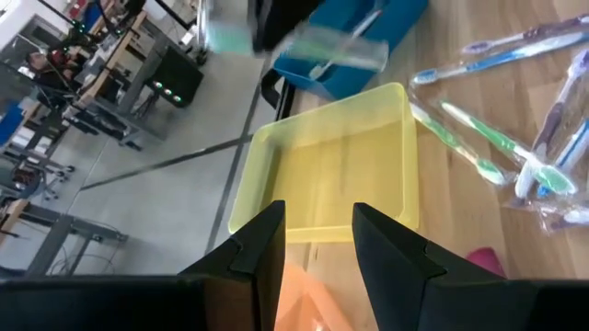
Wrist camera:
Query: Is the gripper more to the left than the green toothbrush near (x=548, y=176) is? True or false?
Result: True
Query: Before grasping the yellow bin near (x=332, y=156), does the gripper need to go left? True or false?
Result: False
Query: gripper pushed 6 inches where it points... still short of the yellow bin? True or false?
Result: True
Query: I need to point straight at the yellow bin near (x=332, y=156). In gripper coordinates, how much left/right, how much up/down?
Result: Right 1.8 inches; down 3.6 inches
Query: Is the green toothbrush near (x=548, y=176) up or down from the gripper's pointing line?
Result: Down
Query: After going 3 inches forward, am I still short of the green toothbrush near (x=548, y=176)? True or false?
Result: True
